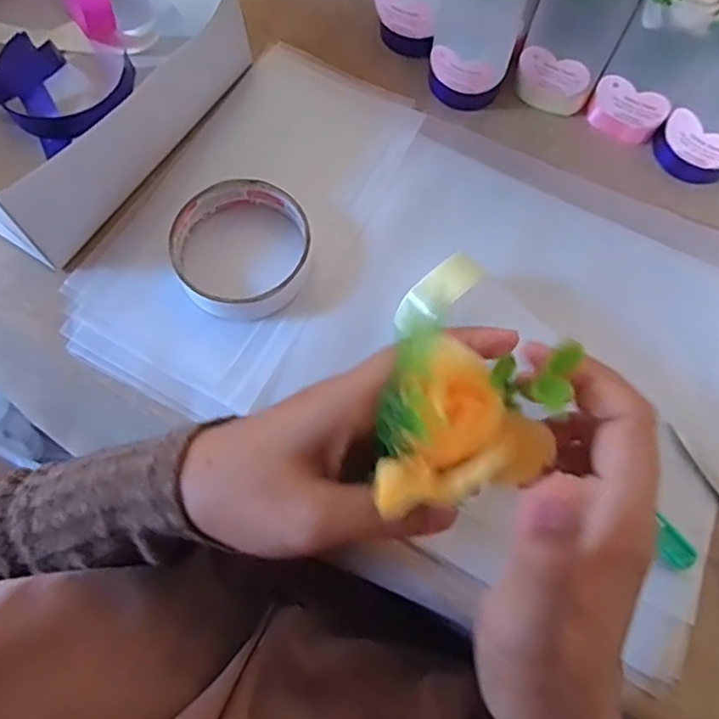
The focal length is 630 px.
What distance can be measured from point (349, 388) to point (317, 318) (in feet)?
0.423

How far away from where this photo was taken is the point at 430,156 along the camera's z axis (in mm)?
400

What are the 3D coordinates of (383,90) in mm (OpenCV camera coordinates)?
(16, -187, 412)

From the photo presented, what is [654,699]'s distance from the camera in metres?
0.315

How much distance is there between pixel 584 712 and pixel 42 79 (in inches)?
17.82

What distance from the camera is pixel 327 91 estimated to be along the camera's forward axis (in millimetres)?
403

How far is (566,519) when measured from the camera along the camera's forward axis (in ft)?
0.589

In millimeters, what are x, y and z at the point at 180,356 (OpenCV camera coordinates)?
(-102, -4, 358)

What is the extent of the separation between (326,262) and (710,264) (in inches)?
9.35

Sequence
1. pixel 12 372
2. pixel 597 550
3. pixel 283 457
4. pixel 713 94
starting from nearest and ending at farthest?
pixel 597 550
pixel 283 457
pixel 713 94
pixel 12 372

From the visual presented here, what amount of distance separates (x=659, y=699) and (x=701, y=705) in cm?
2.0

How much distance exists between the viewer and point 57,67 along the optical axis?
40.8cm

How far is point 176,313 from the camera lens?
1.195 ft

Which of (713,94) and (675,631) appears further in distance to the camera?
(713,94)

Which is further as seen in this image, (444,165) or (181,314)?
(444,165)

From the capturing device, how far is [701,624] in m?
0.326

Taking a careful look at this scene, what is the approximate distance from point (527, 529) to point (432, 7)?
0.342m

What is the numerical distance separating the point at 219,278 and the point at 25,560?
7.12 inches

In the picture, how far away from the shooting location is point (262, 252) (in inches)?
15.55

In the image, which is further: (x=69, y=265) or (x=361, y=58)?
(x=361, y=58)

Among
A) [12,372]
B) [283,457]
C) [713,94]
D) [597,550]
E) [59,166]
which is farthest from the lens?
[12,372]

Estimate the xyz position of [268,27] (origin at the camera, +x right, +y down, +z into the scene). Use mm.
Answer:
(-66, -241, 425)

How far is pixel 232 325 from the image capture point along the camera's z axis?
36.5 centimetres
